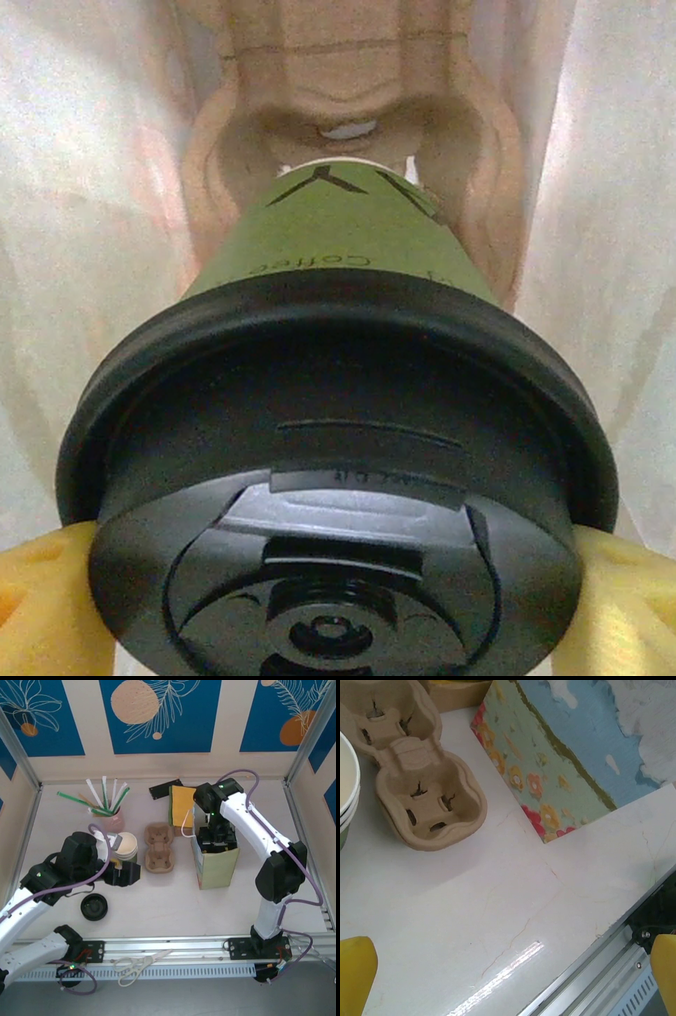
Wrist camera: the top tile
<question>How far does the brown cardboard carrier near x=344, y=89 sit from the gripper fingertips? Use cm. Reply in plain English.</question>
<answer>The gap between the jaw tips and the brown cardboard carrier near x=344, y=89 is about 13.7 cm.</answer>
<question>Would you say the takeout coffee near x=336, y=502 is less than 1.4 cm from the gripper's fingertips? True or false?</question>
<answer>False.</answer>
